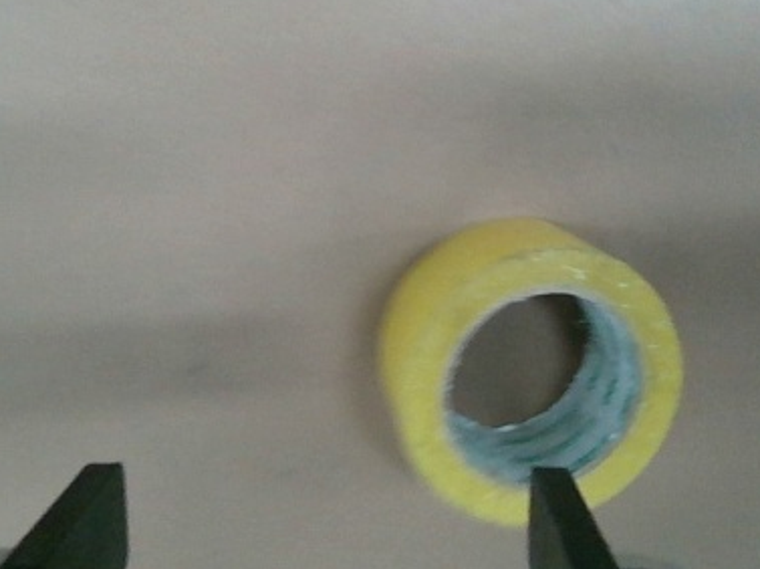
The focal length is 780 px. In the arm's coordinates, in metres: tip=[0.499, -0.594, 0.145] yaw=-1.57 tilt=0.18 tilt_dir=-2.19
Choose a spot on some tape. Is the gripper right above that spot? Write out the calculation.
Tape: pixel (603, 428)
Spot straight below the gripper: (292, 309)
Gap right in the picture ~ 0.119 m
Gap up in the picture ~ -0.048 m
Picture right, in the arm's axes = (cos(yaw), sin(yaw)) = (cos(-1.57), sin(-1.57)) = (0.001, -1.000)
Picture up, in the arm's axes = (-sin(yaw), cos(yaw)) = (1.000, 0.001)
Move = gap right * picture right + gap up * picture up = 0.119 * (0.001, -1.000) + (-0.048) * (1.000, 0.001) = (-0.048, -0.119) m
Target = tip + move = (0.499, -0.594) + (-0.048, -0.119) = (0.451, -0.713) m
Length of the move = sqrt((-0.048)**2 + (-0.119)**2) = 0.128 m
Lined up (within 0.02 m)? 0.128 >= 0.02, so no
